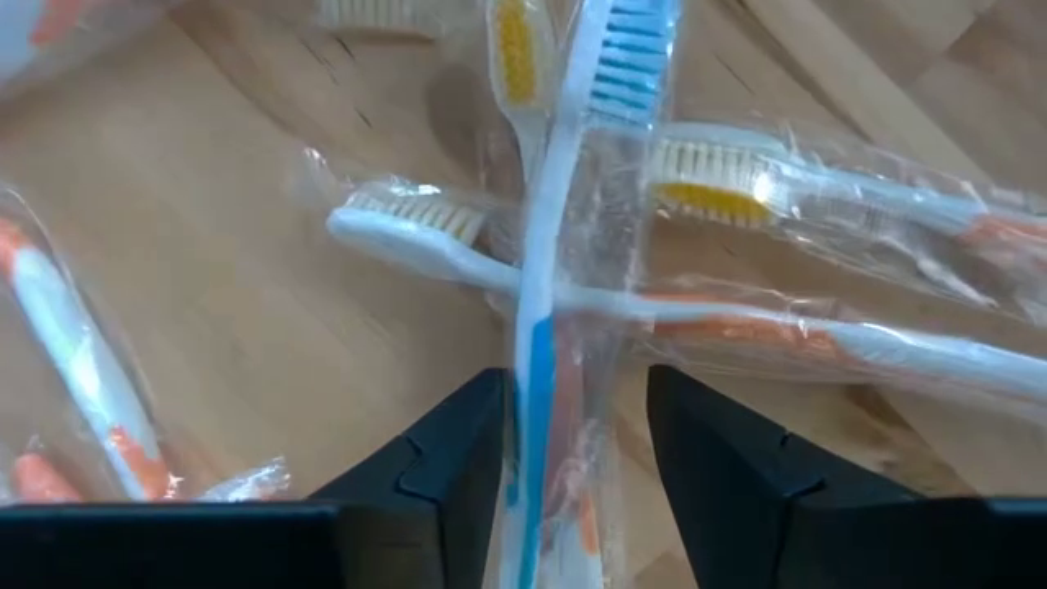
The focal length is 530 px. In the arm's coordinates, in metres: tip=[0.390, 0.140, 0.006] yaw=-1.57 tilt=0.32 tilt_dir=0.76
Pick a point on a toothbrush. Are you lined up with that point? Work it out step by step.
Toothbrush: at (59, 319)
Where the gripper would land: (584, 383)
Offset right in the picture: about -0.135 m
Offset up in the picture: about 0.008 m
Picture right, in the arm's axes = (cos(yaw), sin(yaw)) = (cos(-1.57), sin(-1.57)) = (0.001, -1.000)
Picture up, in the arm's axes = (-sin(yaw), cos(yaw)) = (1.000, 0.001)
Move = offset right * picture right + offset up * picture up = -0.135 * (0.001, -1.000) + 0.008 * (1.000, 0.001) = (0.008, 0.135) m
Goal = tip + move = (0.390, 0.140) + (0.008, 0.135) = (0.398, 0.275) m
Length of the move = sqrt(0.008^2 + 0.135^2) = 0.135 m
Lined up (within 0.02 m)? 0.135 >= 0.02, so no
